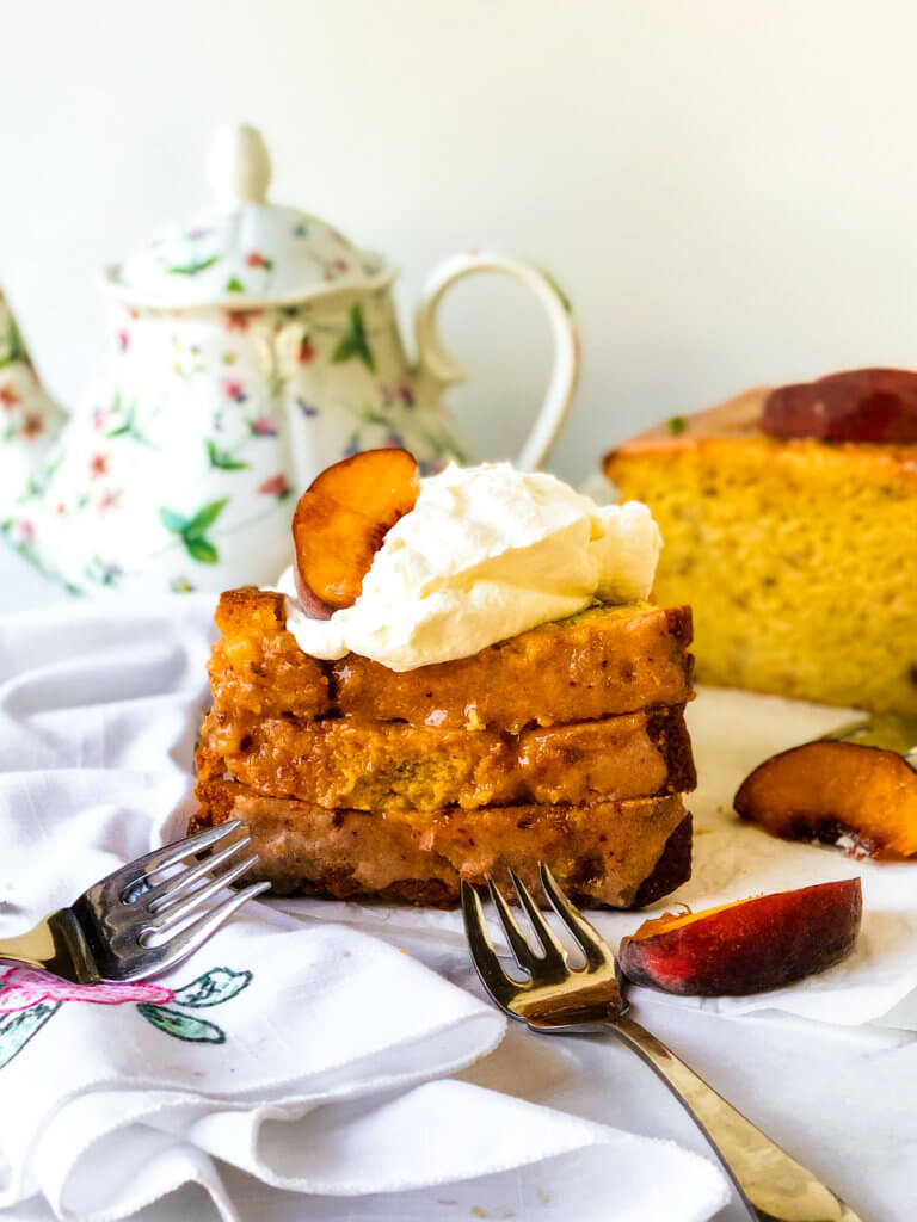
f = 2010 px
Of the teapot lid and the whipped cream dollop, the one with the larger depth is the teapot lid.
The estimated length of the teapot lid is 0.079 m.
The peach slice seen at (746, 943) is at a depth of 0.398 m.
